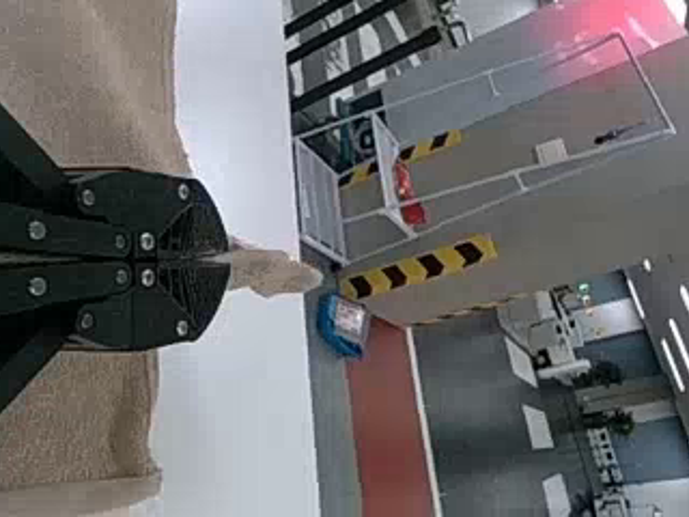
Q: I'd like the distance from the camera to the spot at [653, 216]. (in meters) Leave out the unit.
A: 1.89
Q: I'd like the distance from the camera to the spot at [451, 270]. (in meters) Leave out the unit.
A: 2.15
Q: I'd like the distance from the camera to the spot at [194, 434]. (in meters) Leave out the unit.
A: 0.34
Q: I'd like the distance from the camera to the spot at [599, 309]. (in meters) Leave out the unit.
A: 11.04
